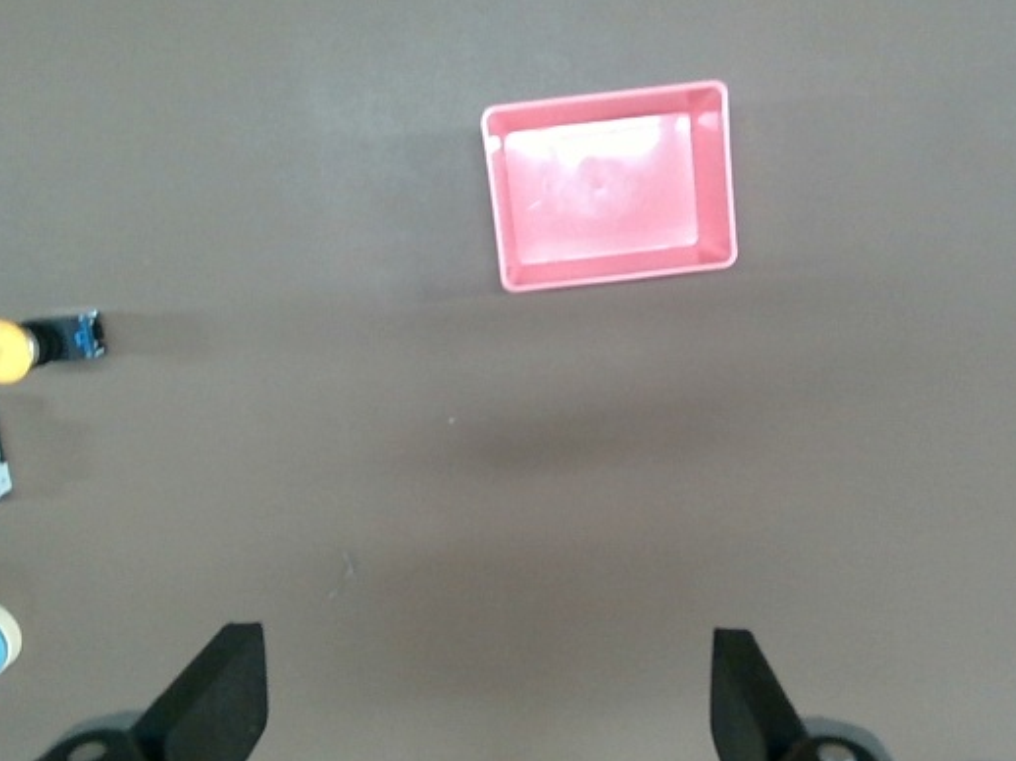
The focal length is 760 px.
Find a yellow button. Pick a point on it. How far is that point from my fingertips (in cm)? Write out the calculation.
Where the fingertips would meet: pixel (496, 648), depth ≈ 16.4 cm
Yellow button: pixel (2, 348), depth ≈ 45.3 cm
Forward = object depth - fingertip depth = 45.3 - 16.4 = 28.9 cm
Right of the fingertips ≈ -31.7 cm
Down from the fingertips ≈ -7.4 cm
Total distance = √(forward² + right² + down²) = √(28.9² + (-31.7)² + (-7.4)²) = 43.5 cm
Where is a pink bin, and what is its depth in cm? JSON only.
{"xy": [609, 183], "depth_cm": 51.6}
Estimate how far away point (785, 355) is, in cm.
54.5
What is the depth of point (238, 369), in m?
0.540
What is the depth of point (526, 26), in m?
0.492
